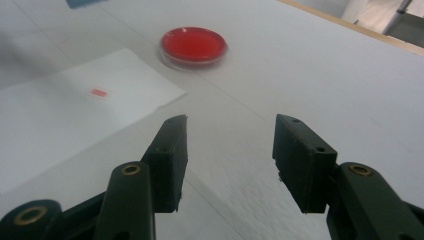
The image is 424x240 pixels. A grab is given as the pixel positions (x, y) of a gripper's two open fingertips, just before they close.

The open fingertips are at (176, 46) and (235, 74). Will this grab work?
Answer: No

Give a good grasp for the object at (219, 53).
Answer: [[155, 49], [231, 54]]

